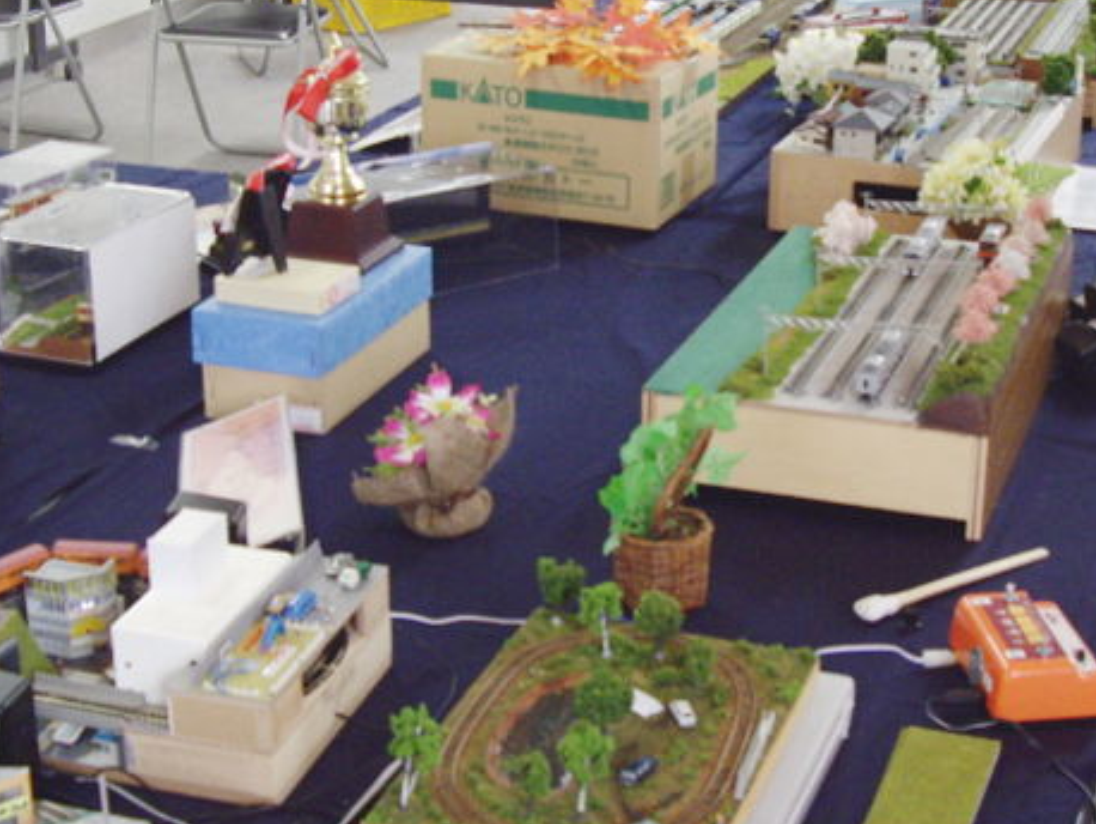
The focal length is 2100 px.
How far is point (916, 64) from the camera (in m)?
2.937
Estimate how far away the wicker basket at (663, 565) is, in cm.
169.8
